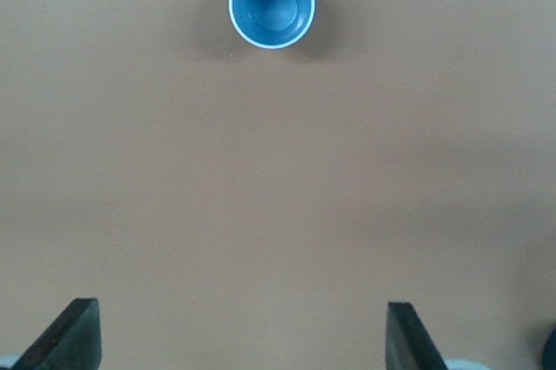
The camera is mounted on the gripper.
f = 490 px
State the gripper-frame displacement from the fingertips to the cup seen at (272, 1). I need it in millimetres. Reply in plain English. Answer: Relative to the jaws and in their own frame, the cup seen at (272, 1) is 6 millimetres right, 163 millimetres up and 401 millimetres forward.
